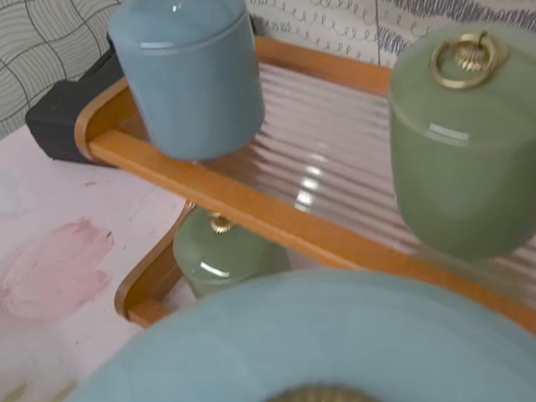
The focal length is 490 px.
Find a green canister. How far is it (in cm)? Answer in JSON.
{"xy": [222, 254], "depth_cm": 32.5}
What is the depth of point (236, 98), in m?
0.277
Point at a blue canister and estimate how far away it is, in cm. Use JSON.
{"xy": [182, 33], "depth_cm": 24.7}
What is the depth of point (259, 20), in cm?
65.8
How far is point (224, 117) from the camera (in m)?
0.276
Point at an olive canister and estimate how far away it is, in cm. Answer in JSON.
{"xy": [484, 84], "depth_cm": 18.1}
